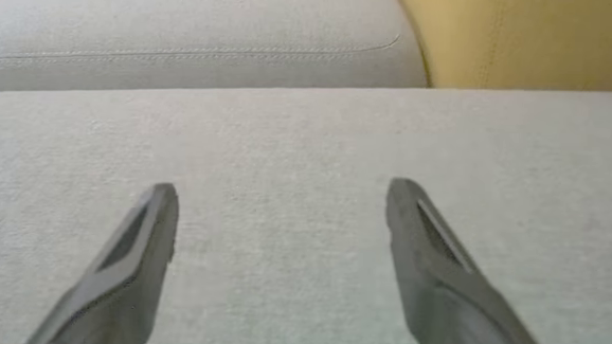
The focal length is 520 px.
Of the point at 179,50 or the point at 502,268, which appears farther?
the point at 179,50

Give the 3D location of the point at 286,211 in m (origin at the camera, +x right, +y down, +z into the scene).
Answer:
(-0.009, 0.018, 0.243)

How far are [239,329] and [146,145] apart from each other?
144 millimetres

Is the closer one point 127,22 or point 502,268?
point 502,268

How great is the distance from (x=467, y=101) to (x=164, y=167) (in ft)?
0.69

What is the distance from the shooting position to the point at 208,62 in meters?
0.53

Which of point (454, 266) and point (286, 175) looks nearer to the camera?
point (454, 266)

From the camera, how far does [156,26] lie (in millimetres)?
545

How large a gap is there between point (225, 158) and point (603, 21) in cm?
36.3

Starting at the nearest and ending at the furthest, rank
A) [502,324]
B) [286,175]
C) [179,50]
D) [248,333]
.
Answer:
[502,324] < [248,333] < [286,175] < [179,50]

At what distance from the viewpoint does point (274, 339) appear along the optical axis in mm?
187

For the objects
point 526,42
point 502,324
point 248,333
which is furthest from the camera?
point 526,42

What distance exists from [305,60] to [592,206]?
337 millimetres

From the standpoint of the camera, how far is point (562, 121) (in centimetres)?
33.3

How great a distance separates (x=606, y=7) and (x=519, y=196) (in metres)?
0.28

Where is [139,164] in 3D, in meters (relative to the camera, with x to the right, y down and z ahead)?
(-0.090, -0.004, 0.275)

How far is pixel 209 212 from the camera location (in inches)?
9.51

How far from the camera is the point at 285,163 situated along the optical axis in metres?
0.28

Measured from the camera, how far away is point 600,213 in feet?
0.82

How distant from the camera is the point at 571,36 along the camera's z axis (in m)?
0.46

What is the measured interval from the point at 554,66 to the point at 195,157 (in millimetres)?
355

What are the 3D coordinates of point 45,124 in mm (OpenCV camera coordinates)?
(-166, -30, 322)

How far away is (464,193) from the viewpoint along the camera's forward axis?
25.9 cm
